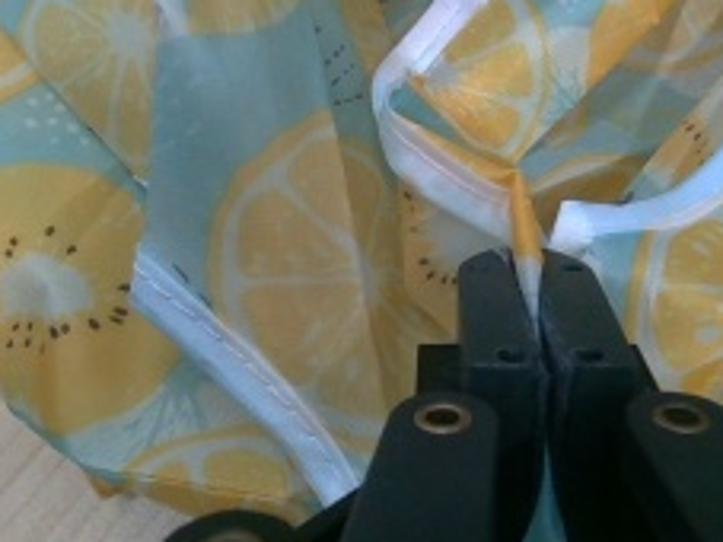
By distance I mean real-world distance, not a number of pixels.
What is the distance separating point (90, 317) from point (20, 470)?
0.053 meters

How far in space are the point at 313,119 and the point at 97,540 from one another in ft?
0.353

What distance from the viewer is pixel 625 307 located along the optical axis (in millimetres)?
109

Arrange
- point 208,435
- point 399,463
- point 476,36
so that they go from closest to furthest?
point 399,463, point 208,435, point 476,36

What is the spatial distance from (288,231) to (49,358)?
5.2cm

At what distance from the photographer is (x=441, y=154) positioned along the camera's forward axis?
0.121m

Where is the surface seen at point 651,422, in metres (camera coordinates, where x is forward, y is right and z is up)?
(0.067, 0.030, -0.015)

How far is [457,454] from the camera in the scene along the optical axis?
0.066m

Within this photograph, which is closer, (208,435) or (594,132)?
(208,435)

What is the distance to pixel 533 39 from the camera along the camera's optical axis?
149 mm

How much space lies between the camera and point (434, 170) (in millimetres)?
122

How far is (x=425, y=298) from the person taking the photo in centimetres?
12.5

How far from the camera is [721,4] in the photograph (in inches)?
6.47

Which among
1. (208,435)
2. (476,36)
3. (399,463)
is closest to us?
(399,463)

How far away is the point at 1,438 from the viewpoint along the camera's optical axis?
0.165m

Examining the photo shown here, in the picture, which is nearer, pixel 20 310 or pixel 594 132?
pixel 20 310

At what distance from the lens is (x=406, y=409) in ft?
0.241

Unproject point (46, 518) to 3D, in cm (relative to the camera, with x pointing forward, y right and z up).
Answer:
(15.7, -6.7, -5.3)

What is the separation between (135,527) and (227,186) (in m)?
0.093

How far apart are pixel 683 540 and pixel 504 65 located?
11.4 cm

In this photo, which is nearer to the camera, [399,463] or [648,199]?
[399,463]

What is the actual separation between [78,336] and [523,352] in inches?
3.14

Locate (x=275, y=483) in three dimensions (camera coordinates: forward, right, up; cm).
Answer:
(11.2, -1.3, -3.4)
